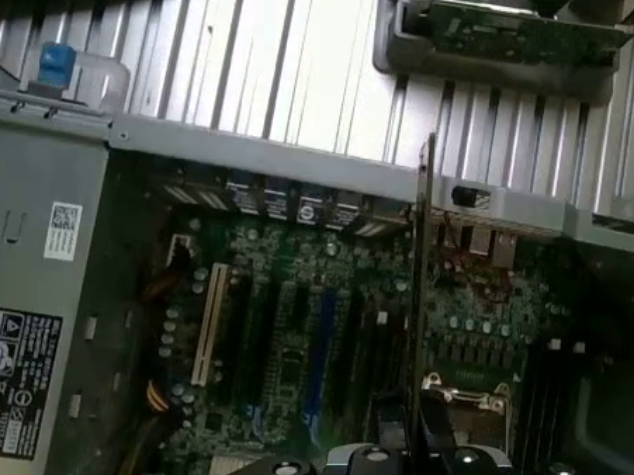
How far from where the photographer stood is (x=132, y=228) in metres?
0.321

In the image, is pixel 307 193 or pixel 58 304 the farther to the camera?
pixel 307 193

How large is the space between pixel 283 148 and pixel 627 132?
1.128 ft

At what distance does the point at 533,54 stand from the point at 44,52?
0.330m

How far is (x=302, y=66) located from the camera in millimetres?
441

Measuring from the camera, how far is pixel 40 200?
0.259 meters

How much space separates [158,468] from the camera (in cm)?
39.1

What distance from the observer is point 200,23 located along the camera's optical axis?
1.438 feet

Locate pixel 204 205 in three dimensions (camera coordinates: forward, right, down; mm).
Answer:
(397, -78, -22)

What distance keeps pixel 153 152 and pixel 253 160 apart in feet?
0.147

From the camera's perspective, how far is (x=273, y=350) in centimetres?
40.5

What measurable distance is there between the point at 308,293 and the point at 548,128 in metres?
0.243

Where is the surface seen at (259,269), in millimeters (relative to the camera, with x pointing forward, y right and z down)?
(409, -41, 23)

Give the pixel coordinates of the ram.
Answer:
(421, 277)

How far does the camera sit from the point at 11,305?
10.03 inches

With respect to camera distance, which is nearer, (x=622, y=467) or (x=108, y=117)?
(x=108, y=117)

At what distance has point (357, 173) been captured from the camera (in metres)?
0.265

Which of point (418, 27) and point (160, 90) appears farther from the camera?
point (160, 90)
